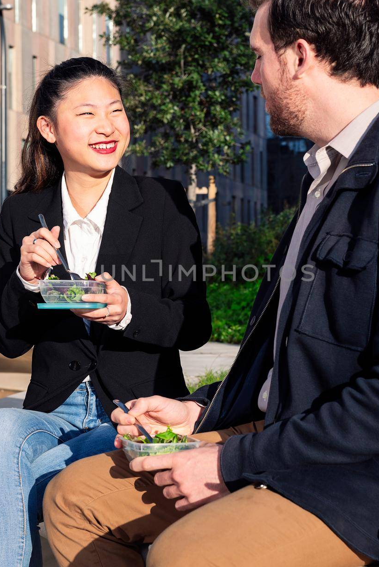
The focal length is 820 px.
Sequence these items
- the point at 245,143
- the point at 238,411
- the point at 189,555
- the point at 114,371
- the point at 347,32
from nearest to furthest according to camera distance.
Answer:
the point at 189,555 < the point at 347,32 < the point at 238,411 < the point at 114,371 < the point at 245,143

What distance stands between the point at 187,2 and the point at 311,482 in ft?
57.0

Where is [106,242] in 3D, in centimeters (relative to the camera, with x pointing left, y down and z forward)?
(33, -17, 330)

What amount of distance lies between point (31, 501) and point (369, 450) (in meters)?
1.28

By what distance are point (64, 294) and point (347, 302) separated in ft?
3.27

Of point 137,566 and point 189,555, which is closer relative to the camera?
point 189,555

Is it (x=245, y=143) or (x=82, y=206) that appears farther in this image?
(x=245, y=143)

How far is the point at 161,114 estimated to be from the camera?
18.4 meters

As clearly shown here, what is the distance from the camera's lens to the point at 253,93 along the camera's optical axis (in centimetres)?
4752

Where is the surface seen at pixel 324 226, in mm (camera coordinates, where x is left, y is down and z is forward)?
(-347, -147, 2095)

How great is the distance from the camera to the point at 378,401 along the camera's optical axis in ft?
5.96

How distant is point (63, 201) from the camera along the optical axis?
11.4 ft

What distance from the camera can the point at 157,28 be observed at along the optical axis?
1810 cm

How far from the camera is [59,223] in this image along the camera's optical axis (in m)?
3.40

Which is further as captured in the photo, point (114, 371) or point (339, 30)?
point (114, 371)

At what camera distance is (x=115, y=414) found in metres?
2.51

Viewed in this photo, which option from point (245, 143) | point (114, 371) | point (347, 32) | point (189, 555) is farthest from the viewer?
point (245, 143)

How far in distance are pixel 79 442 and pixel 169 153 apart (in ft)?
54.1

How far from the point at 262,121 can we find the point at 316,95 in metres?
50.5

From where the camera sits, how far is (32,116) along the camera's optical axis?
3507mm

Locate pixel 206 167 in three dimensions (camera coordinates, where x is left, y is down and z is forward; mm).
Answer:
(-402, -2719, 19096)

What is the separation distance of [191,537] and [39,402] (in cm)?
136

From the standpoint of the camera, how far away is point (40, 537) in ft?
9.28
